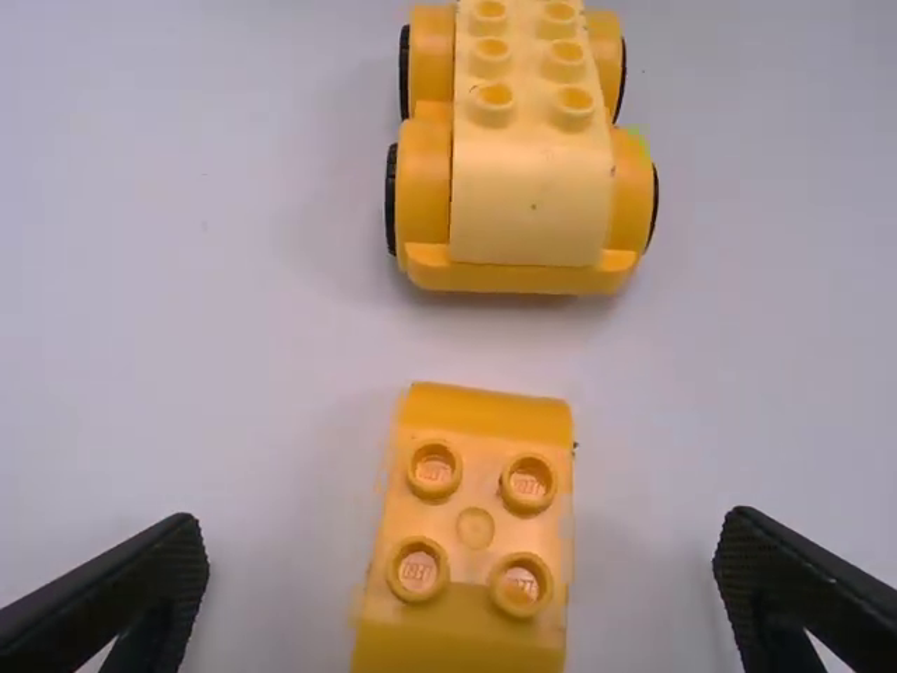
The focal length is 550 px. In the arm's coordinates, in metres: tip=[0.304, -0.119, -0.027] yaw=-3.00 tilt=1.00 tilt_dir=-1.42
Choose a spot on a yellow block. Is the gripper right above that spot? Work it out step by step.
Yellow block: at (471, 564)
Going straight down, the gripper lands at: (463, 540)
Gap right in the picture ≈ 0.002 m
Gap up in the picture ≈ -0.004 m
Picture right, in the arm's axes = (cos(yaw), sin(yaw)) = (cos(-3.00), sin(-3.00)) = (-0.990, -0.141)
Picture up, in the arm's axes = (-sin(yaw), cos(yaw)) = (0.141, -0.990)
Move = gap right · picture right + gap up · picture up = 0.002 · (-0.990, -0.141) + (-0.004) · (0.141, -0.990) = (-0.003, 0.004) m
New position = tip + move = (0.304, -0.119) + (-0.003, 0.004) = (0.301, -0.115) m
Length of the move = √((-0.003)² + 0.004²) = 0.005 m
Lined up (within 0.02 m)? 0.005 < 0.02, so yes
